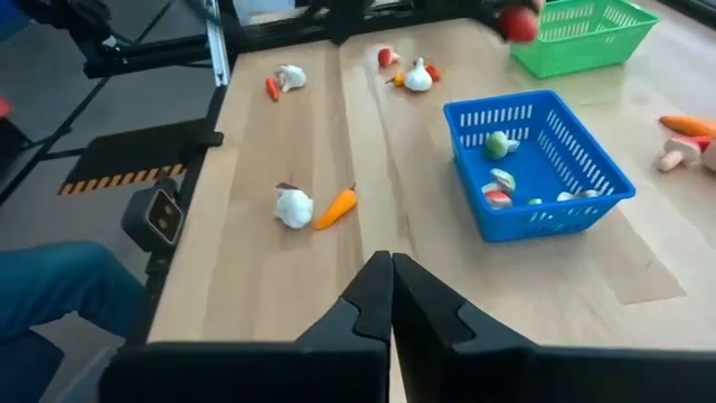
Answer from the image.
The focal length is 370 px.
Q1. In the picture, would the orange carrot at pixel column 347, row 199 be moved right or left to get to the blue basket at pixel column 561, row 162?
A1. Right

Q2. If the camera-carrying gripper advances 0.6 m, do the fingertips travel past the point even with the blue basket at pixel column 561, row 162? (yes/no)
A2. Yes

